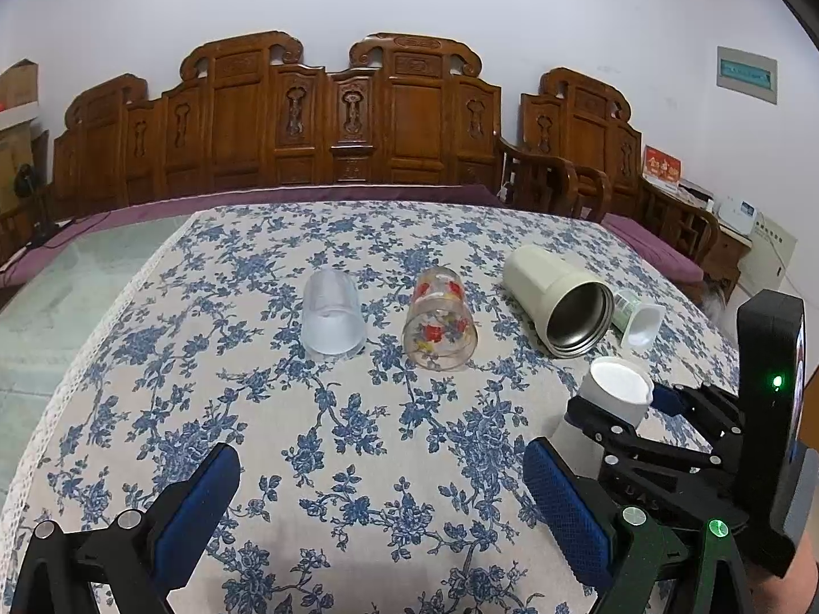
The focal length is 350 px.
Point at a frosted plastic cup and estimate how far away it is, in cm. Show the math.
Location: (332, 318)
Edge pixels: (302, 310), (360, 310)
Span in the image = 360 - 302 = 58 px
Actual span ≈ 5.4 cm
Distance from the camera = focal length × actual span / span in the image = 350 × 5.4 / 58 = 32.6 cm
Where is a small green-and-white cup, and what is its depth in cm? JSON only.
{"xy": [638, 321], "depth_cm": 35.1}
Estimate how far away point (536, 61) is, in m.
1.037
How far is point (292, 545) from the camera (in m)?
0.189
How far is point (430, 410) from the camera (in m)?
0.281
